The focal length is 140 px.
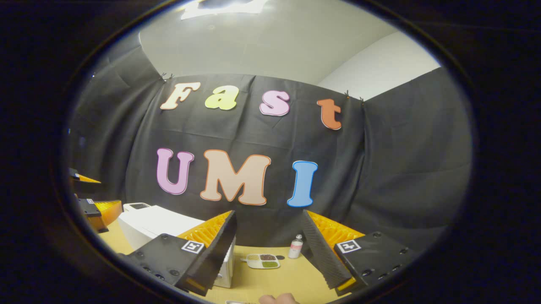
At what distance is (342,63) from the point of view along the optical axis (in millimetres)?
1425

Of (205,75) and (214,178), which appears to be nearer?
(214,178)

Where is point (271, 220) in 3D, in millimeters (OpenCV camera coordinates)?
(5, 440, 722)

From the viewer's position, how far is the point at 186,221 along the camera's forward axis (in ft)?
1.42

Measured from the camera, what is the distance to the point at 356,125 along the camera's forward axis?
0.94 m

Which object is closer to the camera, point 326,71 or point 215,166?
point 215,166

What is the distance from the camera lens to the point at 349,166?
82.5cm

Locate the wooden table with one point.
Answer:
[287, 278]

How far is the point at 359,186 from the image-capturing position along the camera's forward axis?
794 mm

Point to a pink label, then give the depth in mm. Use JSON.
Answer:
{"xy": [295, 248], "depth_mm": 552}

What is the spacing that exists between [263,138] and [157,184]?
2.629ft

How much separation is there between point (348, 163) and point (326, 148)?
0.20 meters

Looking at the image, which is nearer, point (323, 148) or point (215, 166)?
point (215, 166)

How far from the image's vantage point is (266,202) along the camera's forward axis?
0.74 meters

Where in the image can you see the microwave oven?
(156, 223)

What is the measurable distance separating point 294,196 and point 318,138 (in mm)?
451

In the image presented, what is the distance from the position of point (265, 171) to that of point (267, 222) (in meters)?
0.35

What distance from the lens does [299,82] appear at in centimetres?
96.1

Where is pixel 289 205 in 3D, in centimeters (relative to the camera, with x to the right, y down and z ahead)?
(10.7, 34.0, 75.1)

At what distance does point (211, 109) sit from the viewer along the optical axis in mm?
812
